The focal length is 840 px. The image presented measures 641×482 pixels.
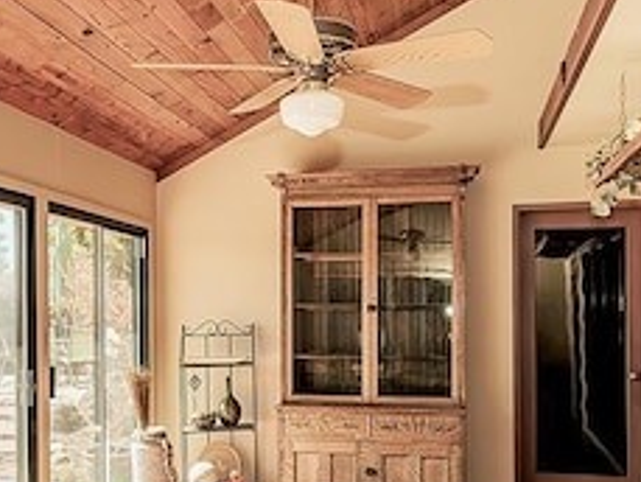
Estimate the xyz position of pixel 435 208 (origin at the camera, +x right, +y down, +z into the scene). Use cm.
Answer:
(75, -19, 570)

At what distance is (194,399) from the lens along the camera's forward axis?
627 cm

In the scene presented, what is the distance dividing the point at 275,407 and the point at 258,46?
2.60 metres

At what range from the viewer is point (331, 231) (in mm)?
5820

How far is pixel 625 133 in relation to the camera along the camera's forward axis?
4193mm

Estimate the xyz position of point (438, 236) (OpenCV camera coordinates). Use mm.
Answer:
(765, -6, 5683)

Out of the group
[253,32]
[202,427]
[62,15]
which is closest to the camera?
[62,15]

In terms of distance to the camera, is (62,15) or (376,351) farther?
(376,351)

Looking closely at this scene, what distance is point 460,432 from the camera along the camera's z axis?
17.6 feet

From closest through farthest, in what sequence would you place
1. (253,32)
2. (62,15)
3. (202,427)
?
(62,15) < (253,32) < (202,427)

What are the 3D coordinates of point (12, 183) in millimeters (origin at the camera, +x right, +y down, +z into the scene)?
(-1596, -285, 4308)

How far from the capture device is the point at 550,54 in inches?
235

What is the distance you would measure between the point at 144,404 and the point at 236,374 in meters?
0.76

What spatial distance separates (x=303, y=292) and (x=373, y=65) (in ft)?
10.2

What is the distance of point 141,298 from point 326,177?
170 cm

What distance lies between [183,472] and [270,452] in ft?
2.29

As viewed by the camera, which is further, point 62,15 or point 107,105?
point 107,105

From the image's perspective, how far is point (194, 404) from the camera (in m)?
6.27

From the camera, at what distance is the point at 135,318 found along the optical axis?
6.17 metres

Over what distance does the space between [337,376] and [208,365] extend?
3.52 ft

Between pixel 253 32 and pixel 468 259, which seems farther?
pixel 468 259

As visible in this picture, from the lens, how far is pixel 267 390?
621cm

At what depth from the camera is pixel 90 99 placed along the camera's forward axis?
473cm
